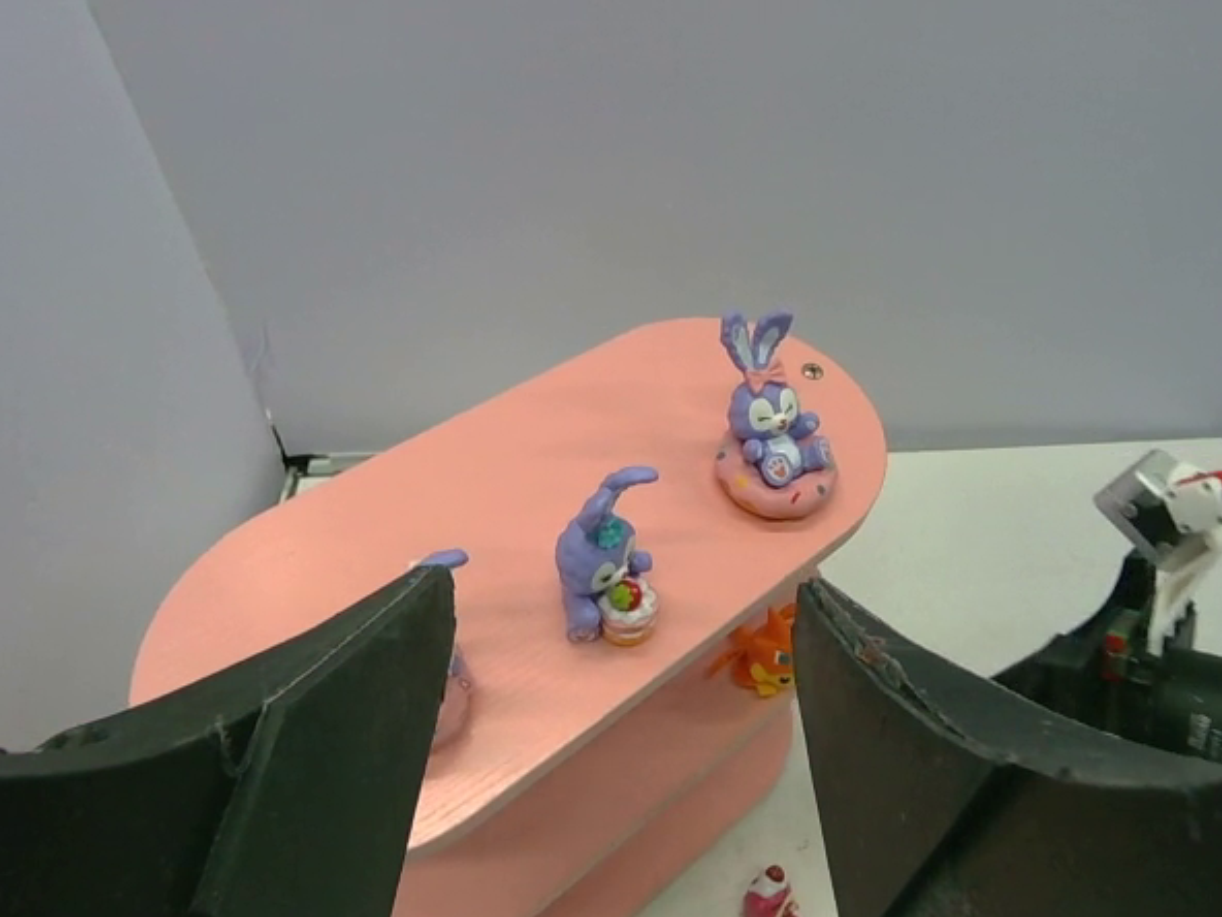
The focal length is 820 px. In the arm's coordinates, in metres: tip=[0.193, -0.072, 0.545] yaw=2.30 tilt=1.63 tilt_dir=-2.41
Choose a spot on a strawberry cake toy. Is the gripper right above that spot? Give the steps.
Strawberry cake toy: at (607, 595)
Going straight down, the gripper lands at: (613, 904)
Error right in the image ~ -0.007 m
Error up in the image ~ 0.111 m
Image right, in the arm's axes = (cos(yaw), sin(yaw)) = (cos(2.30), sin(2.30)) = (-0.666, 0.746)
Image up, in the arm's axes = (-sin(yaw), cos(yaw)) = (-0.746, -0.666)
Move = error right * image right + error up * image up = -0.007 * (-0.666, 0.746) + 0.111 * (-0.746, -0.666) = (-0.078, -0.079) m
Goal = tip + move = (0.193, -0.072) + (-0.078, -0.079) = (0.115, -0.151) m
Distance to move = sqrt((-0.078)**2 + (-0.079)**2) = 0.111 m
Lined up (within 0.02 m)? 0.111 >= 0.02, so no
